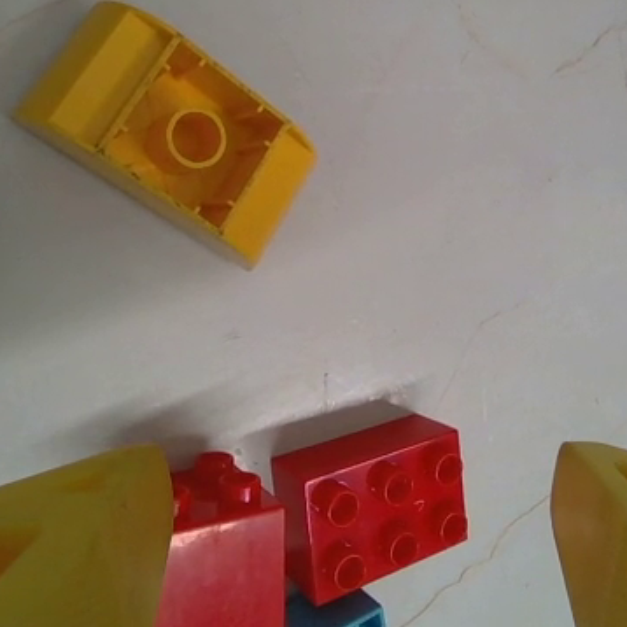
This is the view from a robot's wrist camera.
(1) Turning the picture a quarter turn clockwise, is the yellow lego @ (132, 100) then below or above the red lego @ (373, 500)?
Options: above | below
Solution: above
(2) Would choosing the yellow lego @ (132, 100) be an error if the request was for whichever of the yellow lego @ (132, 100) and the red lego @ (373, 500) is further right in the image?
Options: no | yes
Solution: yes
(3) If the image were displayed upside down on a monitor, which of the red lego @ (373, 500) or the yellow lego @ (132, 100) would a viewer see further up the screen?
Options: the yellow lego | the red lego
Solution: the red lego
